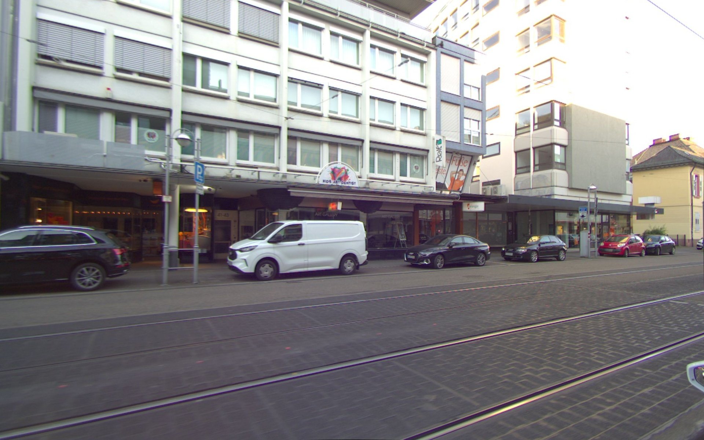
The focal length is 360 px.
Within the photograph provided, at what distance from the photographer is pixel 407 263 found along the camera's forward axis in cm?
1674

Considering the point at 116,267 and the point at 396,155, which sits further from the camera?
the point at 396,155

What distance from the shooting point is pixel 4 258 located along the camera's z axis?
339 inches

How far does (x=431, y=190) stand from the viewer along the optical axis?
21.1 metres

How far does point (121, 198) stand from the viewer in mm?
16891

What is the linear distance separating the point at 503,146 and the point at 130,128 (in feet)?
91.5

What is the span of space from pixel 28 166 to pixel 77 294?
516 cm

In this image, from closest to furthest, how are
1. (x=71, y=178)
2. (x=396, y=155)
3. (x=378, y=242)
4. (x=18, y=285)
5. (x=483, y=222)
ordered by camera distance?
(x=18, y=285), (x=71, y=178), (x=396, y=155), (x=378, y=242), (x=483, y=222)

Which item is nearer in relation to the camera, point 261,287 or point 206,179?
point 261,287

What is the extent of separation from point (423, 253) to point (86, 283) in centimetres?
1185

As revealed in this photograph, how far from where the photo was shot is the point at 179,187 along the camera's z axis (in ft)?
52.0

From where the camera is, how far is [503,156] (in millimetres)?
31377

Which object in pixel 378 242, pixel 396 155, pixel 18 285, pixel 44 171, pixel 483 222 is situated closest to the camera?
pixel 18 285

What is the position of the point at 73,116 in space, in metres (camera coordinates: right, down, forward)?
(-10.18, -3.68, 13.07)

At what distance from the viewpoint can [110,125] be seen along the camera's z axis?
1365 cm

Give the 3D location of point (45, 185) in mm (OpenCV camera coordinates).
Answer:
(-10906, -1265, 12730)

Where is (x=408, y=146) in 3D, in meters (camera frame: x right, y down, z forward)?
(3.09, -4.20, 20.66)

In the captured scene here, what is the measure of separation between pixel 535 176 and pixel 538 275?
20.0m

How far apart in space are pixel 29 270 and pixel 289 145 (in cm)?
1075

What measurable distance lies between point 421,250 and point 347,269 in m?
4.02

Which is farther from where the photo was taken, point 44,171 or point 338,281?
point 44,171

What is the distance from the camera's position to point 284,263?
12.1 meters

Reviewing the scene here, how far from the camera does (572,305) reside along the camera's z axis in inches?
273
